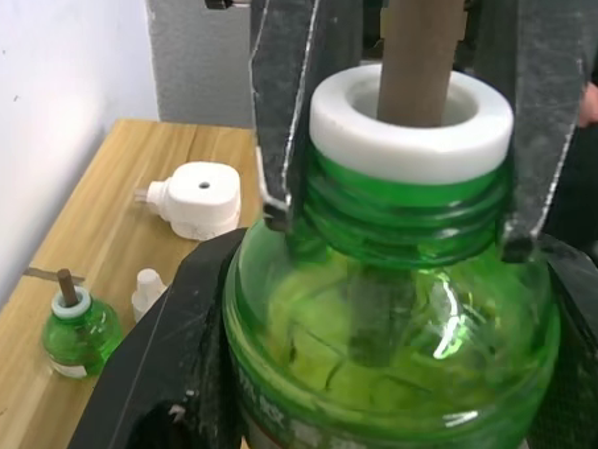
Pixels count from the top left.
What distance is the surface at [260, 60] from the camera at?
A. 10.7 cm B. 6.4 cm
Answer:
B
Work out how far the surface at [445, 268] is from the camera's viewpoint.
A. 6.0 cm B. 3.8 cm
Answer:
A
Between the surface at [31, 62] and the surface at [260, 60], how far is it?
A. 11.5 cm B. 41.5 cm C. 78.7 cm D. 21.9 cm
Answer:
B
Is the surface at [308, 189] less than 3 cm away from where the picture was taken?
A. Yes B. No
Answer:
B
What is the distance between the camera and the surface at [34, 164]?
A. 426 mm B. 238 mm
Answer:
A
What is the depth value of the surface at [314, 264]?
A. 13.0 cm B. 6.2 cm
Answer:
B
